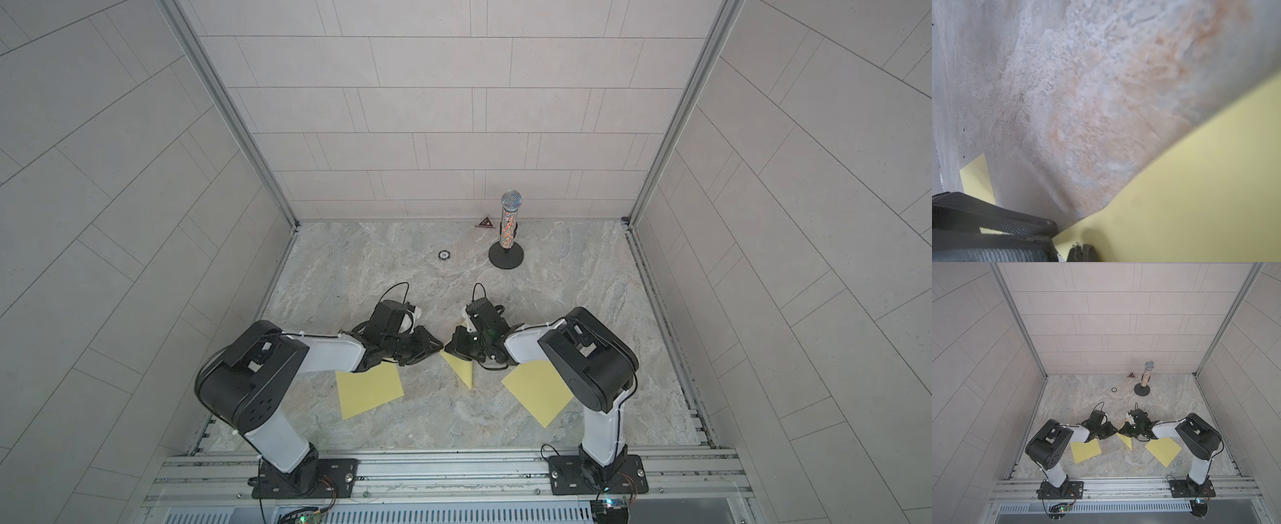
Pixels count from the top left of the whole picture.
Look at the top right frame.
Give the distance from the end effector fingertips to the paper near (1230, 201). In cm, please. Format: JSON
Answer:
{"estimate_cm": 7.0}
